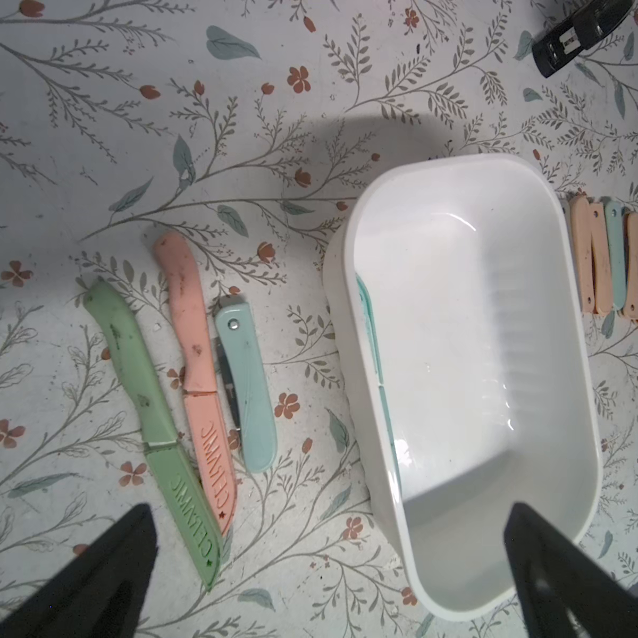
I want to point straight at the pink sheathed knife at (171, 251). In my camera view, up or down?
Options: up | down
up
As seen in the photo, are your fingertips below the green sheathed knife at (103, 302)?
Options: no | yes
yes
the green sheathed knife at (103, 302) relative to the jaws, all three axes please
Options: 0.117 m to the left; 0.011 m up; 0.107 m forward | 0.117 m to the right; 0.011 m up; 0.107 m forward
0.117 m to the left; 0.011 m up; 0.107 m forward
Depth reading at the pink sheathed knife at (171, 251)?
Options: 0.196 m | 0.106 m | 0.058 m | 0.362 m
0.196 m
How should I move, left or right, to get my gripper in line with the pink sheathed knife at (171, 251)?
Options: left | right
left
